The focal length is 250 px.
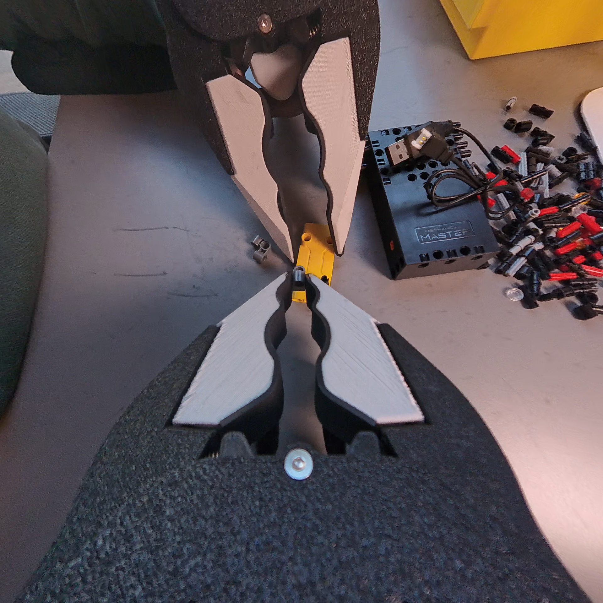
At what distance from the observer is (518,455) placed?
5.46 inches

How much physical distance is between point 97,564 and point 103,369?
153mm

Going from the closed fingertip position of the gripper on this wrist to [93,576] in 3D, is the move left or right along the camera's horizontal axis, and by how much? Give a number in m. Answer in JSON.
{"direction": "left", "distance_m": 0.032}

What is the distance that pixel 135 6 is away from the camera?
0.595 feet

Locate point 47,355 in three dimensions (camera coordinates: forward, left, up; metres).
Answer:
(0.164, 0.164, -0.035)

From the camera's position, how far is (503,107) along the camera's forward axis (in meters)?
0.211

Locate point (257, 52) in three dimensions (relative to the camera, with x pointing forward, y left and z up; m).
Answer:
(0.127, 0.022, 0.125)

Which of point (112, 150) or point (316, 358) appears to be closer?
point (316, 358)

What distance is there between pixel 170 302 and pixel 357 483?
16.2 centimetres

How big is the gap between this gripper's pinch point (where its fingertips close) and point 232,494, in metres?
0.118

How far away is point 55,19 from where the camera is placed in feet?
0.617

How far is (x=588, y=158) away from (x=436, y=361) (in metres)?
0.202

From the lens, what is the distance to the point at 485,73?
0.222 metres

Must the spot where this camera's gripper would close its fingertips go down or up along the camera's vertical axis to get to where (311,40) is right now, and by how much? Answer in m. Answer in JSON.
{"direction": "up", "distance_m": 0.105}

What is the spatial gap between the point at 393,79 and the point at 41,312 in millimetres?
334

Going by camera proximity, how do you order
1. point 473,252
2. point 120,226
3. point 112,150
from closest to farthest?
point 473,252, point 120,226, point 112,150

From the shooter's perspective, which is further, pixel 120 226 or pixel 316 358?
pixel 120 226

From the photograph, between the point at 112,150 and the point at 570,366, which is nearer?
the point at 570,366

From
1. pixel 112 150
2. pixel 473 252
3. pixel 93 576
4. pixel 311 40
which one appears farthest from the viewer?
pixel 112 150

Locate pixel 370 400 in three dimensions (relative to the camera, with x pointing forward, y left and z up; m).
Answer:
(0.069, -0.019, -0.027)

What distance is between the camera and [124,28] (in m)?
0.194

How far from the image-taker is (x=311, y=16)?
0.112 meters

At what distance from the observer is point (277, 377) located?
0.075 meters

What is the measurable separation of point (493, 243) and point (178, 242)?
0.206 metres

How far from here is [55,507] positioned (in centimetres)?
13.9

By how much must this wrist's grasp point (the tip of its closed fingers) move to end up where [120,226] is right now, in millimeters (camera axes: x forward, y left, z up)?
(38, 137, 42)

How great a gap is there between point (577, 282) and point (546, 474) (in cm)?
11.6
